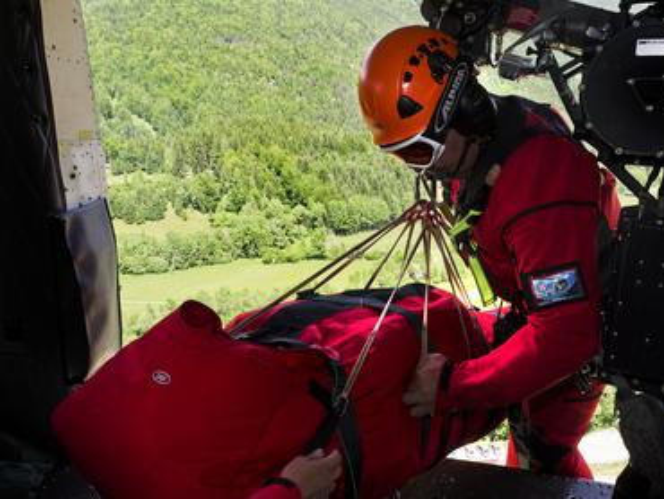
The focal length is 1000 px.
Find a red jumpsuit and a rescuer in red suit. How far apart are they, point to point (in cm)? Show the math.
Red jumpsuit: pixel (548, 295), depth ≈ 183.7 cm
Rescuer in red suit: pixel (506, 236), depth ≈ 189.8 cm
Gap across the image ≈ 13.1 cm
Depth gap = 189.8 - 183.7 = 6.1 cm
Total distance = √(gap across the image² + depth gap²) = √(13.1² + 6.1²) = 14.5 cm
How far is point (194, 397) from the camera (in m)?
1.59
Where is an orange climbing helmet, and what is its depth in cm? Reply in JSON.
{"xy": [413, 92], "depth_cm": 192.2}
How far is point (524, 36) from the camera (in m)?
2.07
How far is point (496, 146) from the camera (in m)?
1.96
